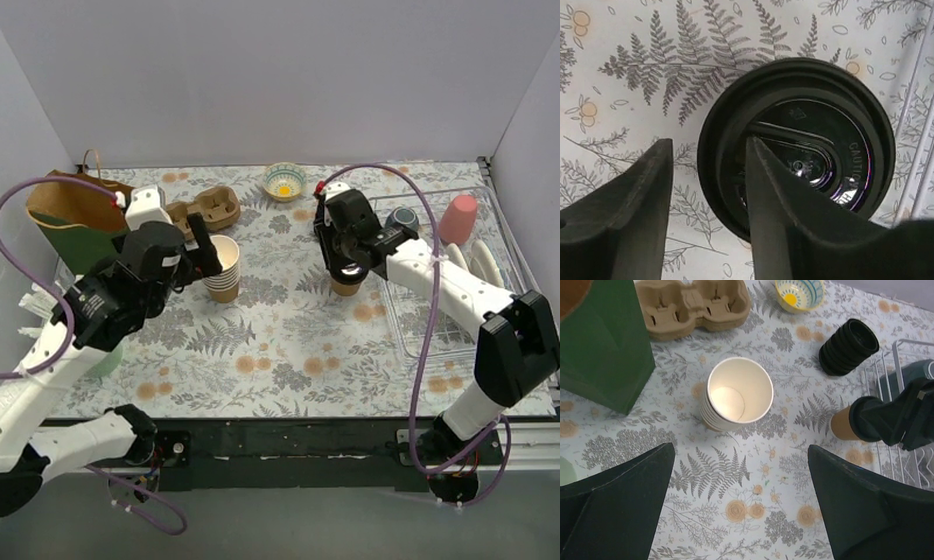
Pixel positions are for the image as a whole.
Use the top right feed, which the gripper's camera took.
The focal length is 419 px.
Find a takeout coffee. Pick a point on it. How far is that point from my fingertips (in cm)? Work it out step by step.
Where the fingertips would meet: at (708, 148), depth ≈ 14.9 cm
Takeout coffee: at (818, 117), depth ≈ 17.3 cm
Ahead = object depth - fingertip depth = 17.3 - 14.9 = 2.4 cm
Right of the fingertips ≈ 4.6 cm
Down from the fingertips ≈ -1.0 cm
Straight-line distance = √(ahead² + right² + down²) = √(2.4² + 4.6² + (-1.0)²) = 5.3 cm
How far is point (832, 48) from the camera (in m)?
0.276
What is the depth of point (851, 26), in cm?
27.5
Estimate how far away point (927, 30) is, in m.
0.275
